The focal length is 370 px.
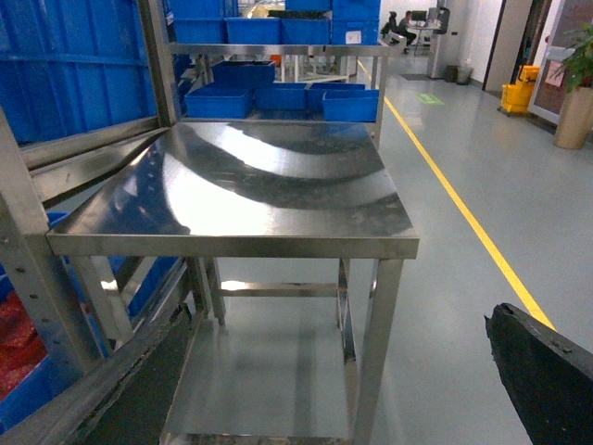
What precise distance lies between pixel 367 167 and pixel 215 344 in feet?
3.067

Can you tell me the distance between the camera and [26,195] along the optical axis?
19.54 inches

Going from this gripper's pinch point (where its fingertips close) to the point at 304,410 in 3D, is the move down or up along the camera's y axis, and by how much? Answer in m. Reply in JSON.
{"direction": "down", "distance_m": 0.533}

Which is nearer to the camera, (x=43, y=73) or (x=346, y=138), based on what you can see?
(x=43, y=73)

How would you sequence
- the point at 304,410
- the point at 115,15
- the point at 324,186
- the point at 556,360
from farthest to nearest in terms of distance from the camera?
the point at 304,410 > the point at 115,15 > the point at 324,186 > the point at 556,360

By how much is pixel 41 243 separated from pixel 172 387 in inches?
21.60

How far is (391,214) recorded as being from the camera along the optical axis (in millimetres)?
596

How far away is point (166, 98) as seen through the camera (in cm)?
102.0

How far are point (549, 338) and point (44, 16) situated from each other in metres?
0.906

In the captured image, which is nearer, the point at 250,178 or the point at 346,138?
the point at 250,178

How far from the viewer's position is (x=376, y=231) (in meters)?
0.551

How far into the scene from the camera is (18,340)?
85.5cm

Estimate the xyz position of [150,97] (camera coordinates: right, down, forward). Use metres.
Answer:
(-0.438, -0.380, 1.064)

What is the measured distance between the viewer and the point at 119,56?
2.978 ft

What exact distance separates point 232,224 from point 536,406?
20.31 inches

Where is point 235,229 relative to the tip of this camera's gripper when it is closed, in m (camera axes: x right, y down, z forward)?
(-0.110, -0.024, 0.455)

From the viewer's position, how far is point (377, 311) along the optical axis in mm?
612

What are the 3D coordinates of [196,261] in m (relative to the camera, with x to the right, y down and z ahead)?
(-0.361, 0.107, 1.265)

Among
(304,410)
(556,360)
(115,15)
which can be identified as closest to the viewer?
(556,360)

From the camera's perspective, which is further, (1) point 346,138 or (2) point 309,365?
(2) point 309,365

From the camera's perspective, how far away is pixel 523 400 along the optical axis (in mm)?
87

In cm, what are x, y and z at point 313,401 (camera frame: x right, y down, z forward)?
(3.2, 54.0, 117.2)

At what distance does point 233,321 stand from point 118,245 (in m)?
1.001

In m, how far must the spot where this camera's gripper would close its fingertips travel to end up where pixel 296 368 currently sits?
1.270

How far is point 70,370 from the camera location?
0.638m

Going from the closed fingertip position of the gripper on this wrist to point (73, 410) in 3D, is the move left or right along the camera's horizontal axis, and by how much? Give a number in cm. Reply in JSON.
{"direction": "left", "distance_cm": 4.8}
